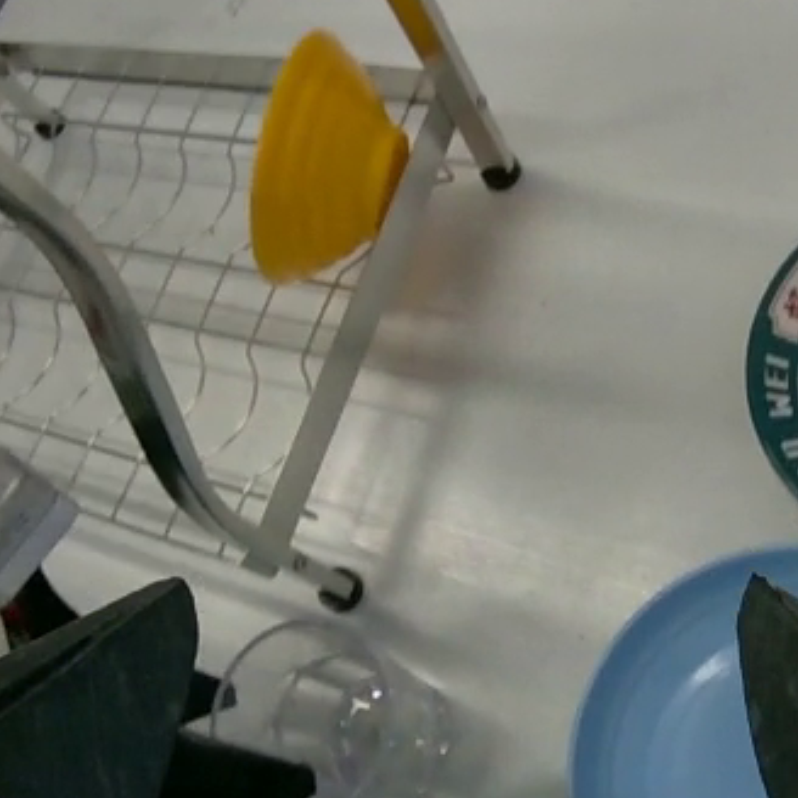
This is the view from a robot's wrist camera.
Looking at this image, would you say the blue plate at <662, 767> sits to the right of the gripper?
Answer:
Yes.
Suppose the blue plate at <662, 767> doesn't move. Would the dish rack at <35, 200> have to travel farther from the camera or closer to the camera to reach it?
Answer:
Farther.
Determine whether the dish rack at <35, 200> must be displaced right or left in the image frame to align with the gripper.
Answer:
Right.
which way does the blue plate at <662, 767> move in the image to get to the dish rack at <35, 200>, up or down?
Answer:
Up.
